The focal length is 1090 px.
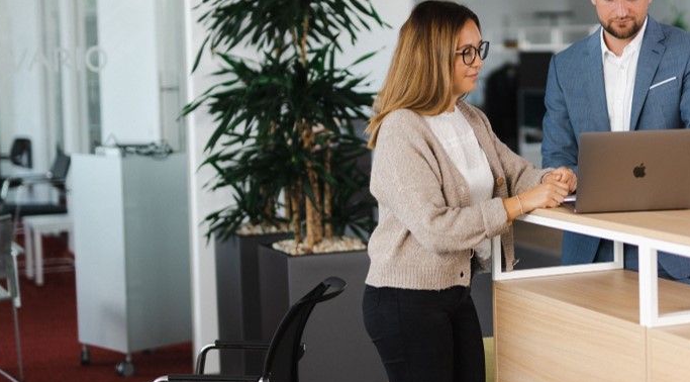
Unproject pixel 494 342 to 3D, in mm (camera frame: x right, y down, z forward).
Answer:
(412, 416, 3005)

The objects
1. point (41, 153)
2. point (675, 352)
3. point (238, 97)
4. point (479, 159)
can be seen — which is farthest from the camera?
point (41, 153)

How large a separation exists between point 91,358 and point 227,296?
40.9 inches

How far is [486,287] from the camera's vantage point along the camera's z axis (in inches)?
181

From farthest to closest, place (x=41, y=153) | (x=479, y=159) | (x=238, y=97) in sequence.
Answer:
(x=41, y=153)
(x=238, y=97)
(x=479, y=159)

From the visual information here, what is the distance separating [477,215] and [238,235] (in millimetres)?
2678

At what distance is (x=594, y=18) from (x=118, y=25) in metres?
13.7

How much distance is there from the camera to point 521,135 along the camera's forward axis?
1444cm

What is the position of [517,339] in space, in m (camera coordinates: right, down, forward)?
(0.46, 0.39, 2.90)

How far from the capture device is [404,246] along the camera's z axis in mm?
2715

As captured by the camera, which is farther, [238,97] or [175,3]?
[175,3]

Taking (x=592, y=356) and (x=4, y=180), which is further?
(x=4, y=180)

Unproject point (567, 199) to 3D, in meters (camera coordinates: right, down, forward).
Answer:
(0.58, 0.02, 2.83)

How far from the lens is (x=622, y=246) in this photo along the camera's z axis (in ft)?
10.3

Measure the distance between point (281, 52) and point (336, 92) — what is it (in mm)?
367

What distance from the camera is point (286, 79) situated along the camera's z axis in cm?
464

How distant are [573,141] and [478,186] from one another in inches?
26.0

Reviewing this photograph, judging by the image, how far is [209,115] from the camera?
5.57 metres

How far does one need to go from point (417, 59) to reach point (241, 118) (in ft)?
6.77

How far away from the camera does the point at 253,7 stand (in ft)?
15.8

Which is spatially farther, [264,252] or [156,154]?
[156,154]

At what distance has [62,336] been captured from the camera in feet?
19.4

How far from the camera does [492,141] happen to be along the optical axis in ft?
9.67
